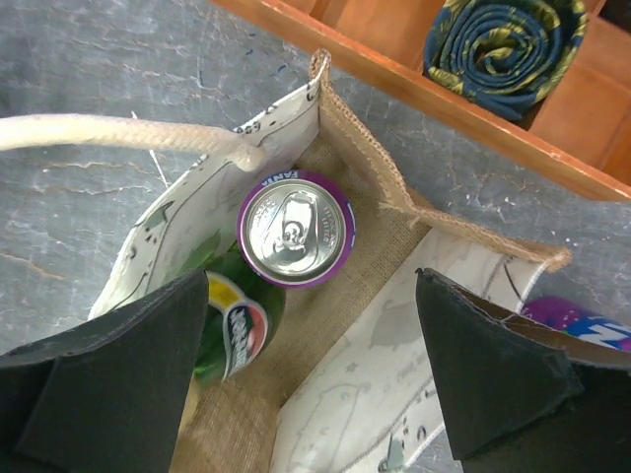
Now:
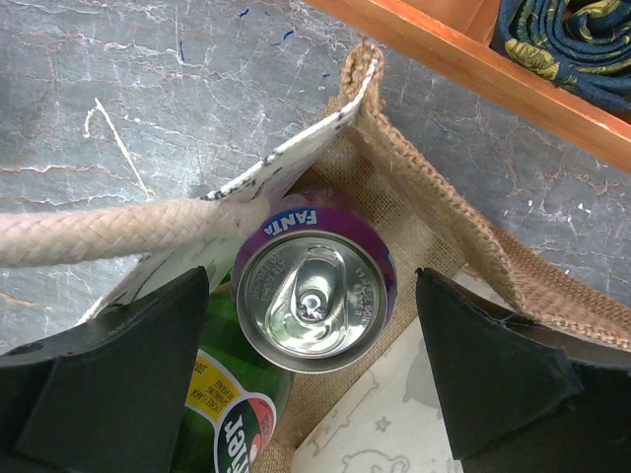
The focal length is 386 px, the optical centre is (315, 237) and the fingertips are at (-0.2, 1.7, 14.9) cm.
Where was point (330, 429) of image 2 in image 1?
[310, 380]
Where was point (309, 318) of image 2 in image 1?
[291, 242]
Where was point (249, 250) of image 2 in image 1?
[251, 194]
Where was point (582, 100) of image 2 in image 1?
[489, 112]
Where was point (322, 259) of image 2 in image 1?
[301, 199]
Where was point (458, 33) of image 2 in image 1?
[400, 65]
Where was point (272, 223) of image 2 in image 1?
[267, 179]
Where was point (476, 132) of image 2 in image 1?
[423, 141]
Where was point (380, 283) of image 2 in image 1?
[341, 219]
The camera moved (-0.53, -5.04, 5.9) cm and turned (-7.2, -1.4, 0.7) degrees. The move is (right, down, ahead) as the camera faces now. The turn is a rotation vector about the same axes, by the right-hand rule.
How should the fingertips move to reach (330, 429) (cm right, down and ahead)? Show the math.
Match in image 1: (310, 380)
Lens distortion: small
Corrected for the turn = (310, 380) rotated by (7.2, 1.4, -0.7) degrees = (321, 327)
Shift in y = 327 - 429 = -102 px
Pixels from centre = 327 - 237 = 90 px
Depth = (focal length × move down - pixels from centre × move ahead) / shift = (386 × (-5.04) - 90 × 5.9) / (-102) = (-1945.44 - 531) / (-102) = -2476.44 / (-102) = 24.3 cm
Right of the camera = (x - centre x) × depth / focal length = (330 - 315) × 24.3 / 386 = 0.9 cm
Down from the camera = (y - centre y) × depth / focal length = (429 - 237) × 24.3 / 386 = 12.1 cm
From the fingertips = (right, down, depth) - fingertips = (0.9, 12.1, 24.3) - (-0.2, 1.7, 14.9) = (1.1, 10.4, 9.4) cm
Would the fingertips close on that exact spot? no
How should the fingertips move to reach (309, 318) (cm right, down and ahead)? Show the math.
Match in image 1: (291, 242)
Lens distortion: small
Corrected for the turn = (291, 242) rotated by (7.2, 1.4, -0.7) degrees = (300, 194)
Shift in y = 194 - 318 = -124 px
Pixels from centre = 194 - 237 = -43 px
Depth = (focal length × move down - pixels from centre × move ahead) / shift = (386 × (-5.04) - (-43) × 5.9) / (-124) = (-1945.44 - (-253.7)) / (-124) = -1691.74 / (-124) = 13.6 cm
Right of the camera = (x - centre x) × depth / focal length = (309 - 315) × 13.6 / 386 = -0.2 cm
Down from the camera = (y - centre y) × depth / focal length = (318 - 237) × 13.6 / 386 = 2.9 cm
From the fingertips = (right, down, depth) - fingertips = (-0.2, 2.9, 13.6) - (-0.2, 1.7, 14.9) = (0.0, 1.2, -1.3) cm
Would the fingertips close on that exact spot? yes
